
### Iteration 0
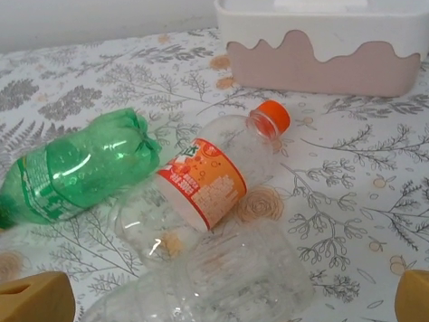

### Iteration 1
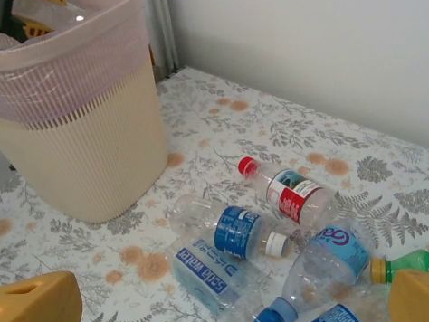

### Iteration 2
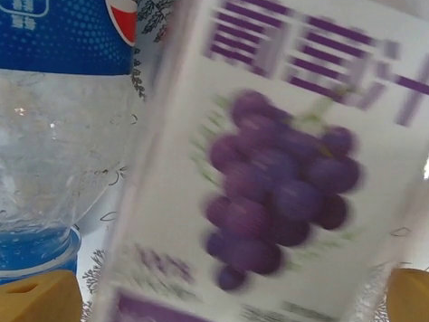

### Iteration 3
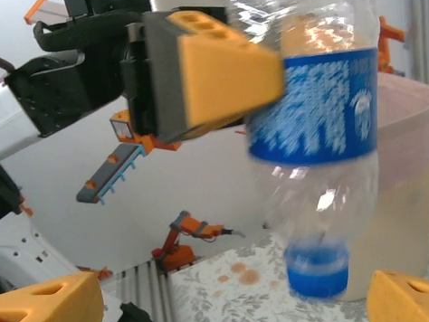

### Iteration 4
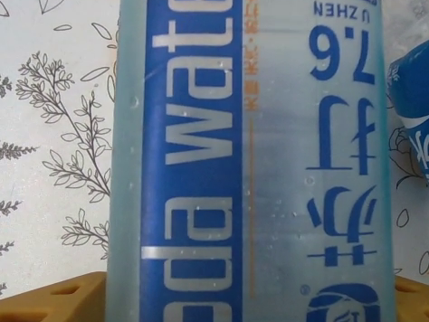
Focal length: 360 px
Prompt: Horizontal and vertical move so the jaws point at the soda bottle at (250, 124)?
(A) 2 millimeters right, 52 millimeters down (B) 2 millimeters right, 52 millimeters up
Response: (B) 2 millimeters right, 52 millimeters up

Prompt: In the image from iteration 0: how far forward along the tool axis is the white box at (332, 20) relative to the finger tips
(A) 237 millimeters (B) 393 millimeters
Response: (A) 237 millimeters

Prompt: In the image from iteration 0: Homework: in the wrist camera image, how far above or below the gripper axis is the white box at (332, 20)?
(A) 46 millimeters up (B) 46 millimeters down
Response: (A) 46 millimeters up

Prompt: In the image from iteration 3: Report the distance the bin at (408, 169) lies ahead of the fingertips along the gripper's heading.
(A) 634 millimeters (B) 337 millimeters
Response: (B) 337 millimeters

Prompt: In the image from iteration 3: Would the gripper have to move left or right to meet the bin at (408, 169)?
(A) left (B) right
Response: (B) right

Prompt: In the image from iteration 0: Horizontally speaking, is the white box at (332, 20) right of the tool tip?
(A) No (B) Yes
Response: (B) Yes

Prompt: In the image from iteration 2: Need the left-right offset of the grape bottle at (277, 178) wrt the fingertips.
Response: 9 millimeters right

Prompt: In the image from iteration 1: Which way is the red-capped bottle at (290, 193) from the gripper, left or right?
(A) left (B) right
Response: (B) right

